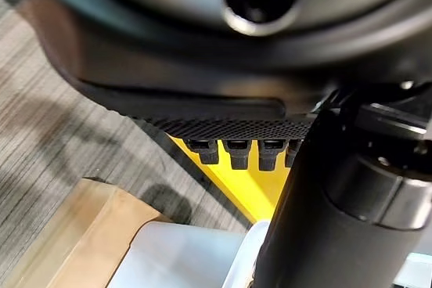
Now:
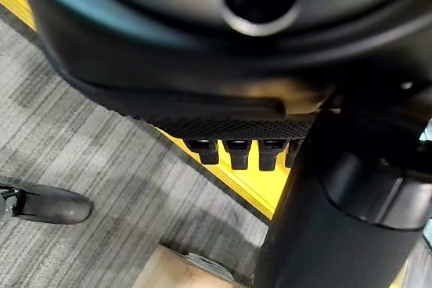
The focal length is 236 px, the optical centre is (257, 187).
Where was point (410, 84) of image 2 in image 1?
on the gripper
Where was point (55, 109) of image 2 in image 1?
out of view
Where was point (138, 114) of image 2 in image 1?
on the gripper
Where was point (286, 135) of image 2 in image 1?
on the gripper
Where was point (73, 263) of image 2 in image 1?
out of view
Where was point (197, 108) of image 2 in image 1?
on the gripper
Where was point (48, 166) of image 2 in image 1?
out of view
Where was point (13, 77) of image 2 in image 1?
out of view
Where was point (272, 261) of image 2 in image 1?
on the gripper
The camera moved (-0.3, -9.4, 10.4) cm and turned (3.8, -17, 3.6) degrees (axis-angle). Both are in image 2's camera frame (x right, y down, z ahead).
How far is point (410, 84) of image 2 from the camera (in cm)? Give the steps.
Same point in image 1: it moves with the camera, so can't triangulate
Estimated depth ≈ 5.0 cm
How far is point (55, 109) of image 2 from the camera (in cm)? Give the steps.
Same point in image 1: out of view, so can't triangulate
Estimated depth ≈ 45.7 cm
